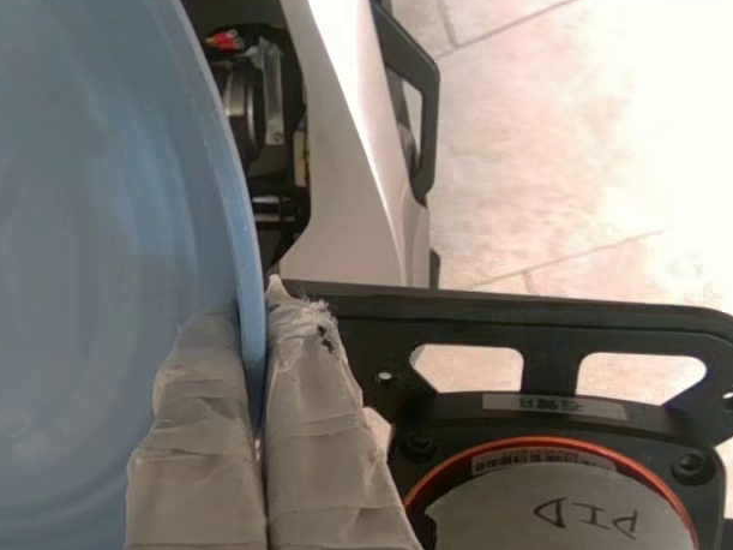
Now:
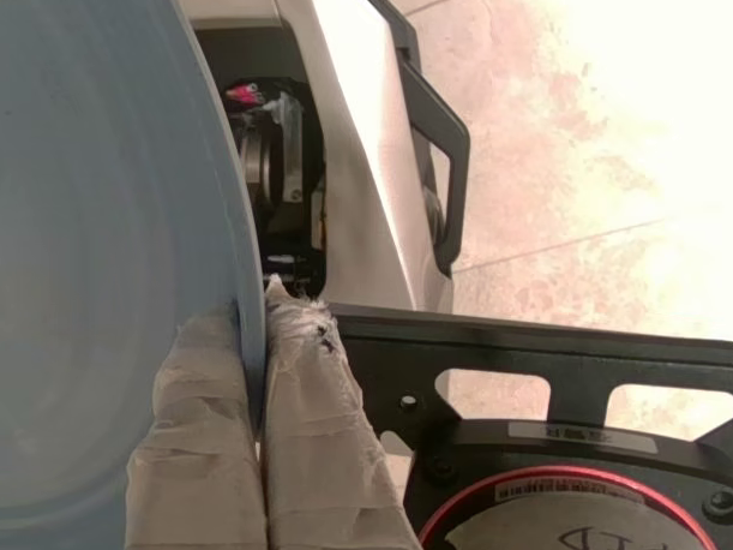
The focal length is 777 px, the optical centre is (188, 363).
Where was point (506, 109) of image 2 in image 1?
[669, 87]
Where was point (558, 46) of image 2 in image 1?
[727, 23]
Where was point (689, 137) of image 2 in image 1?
out of view
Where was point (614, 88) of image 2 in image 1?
out of view
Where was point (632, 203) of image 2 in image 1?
out of view
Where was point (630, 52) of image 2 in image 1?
out of view
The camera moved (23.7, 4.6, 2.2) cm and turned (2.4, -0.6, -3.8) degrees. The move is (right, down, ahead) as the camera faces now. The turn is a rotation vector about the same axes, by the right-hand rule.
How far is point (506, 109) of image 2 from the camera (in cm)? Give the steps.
In image 1: (669, 87)
Lens distortion: small
Corrected for the turn = (669, 87) rotated by (-2.4, 0.6, 3.8) degrees = (690, 154)
Parallax in x = 690 - 506 = 184 px
Pixels from centre = 690 - 188 = 502 px
Depth = (focal length · move right - pixels from centre · move ahead) / parallax = (777 · 23.7 - 502 · 2.2) / 184 = (18414.9 - 1104.4) / 184 = 17310.5 / 184 = 94.1 cm
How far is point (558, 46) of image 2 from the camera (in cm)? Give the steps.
In image 1: (727, 23)
Lens distortion: too large to triangulate
Estimated depth ≈ 87.3 cm
